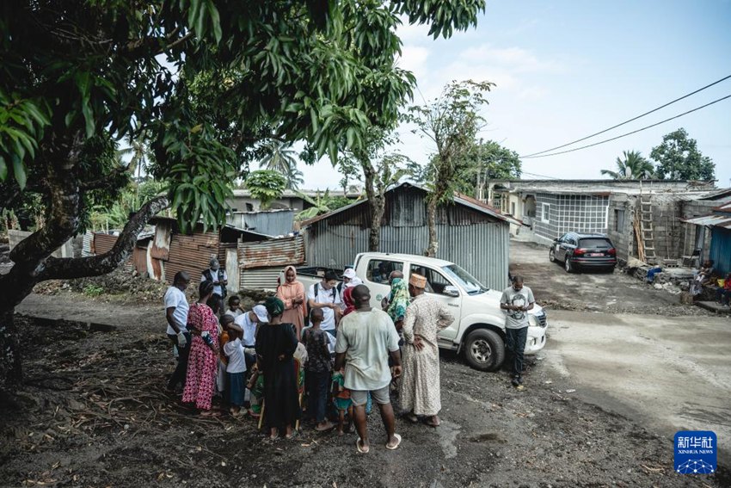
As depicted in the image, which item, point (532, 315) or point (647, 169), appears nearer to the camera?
point (532, 315)

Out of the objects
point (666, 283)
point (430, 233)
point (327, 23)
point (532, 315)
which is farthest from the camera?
point (666, 283)

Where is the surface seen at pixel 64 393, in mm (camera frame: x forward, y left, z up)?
(5719, 3604, -1794)

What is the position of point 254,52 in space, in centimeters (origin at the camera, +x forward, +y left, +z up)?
(445, 104, 178)

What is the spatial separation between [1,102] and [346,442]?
4272 mm

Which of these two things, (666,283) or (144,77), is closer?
(144,77)

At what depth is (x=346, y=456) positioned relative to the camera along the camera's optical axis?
4.83 m

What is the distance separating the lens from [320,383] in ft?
17.4

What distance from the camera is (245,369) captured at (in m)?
5.61

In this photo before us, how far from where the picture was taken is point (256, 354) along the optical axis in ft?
17.3

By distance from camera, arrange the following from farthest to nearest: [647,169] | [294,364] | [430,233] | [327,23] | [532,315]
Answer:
[647,169], [430,233], [532,315], [294,364], [327,23]

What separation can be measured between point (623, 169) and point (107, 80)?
45159 millimetres

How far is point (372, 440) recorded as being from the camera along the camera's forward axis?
204 inches

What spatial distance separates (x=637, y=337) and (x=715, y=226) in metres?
6.31

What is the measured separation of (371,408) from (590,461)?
2.43 metres

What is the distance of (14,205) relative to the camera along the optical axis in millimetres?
8094

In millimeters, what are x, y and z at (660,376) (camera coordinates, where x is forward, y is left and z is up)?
(7930, -4911, -2202)

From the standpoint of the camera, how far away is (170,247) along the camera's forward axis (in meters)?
15.6

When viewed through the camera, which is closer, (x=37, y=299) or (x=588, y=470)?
(x=588, y=470)

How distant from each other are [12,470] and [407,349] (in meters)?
4.04

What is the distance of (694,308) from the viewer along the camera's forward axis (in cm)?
1290

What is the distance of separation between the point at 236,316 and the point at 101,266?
1.58 metres

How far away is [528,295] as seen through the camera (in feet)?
23.7
